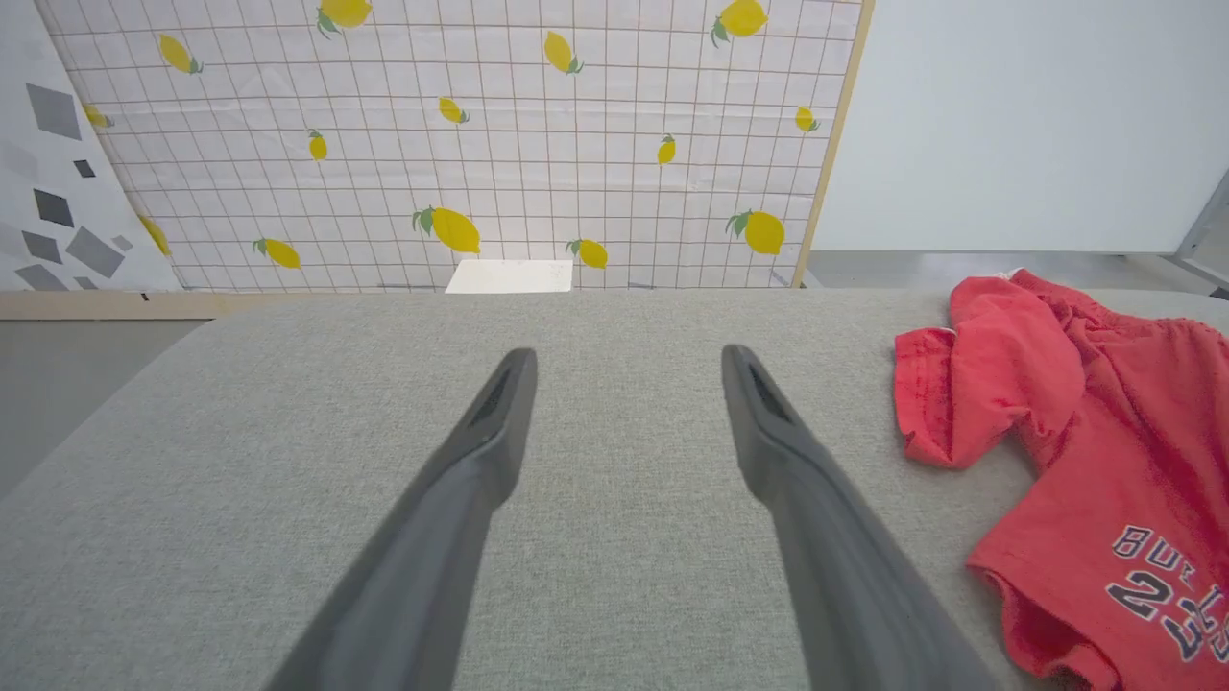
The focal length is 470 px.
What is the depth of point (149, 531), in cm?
22.3
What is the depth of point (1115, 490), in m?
0.226
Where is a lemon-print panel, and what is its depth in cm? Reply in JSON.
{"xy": [479, 145], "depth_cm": 80.2}
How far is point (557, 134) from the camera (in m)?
0.798
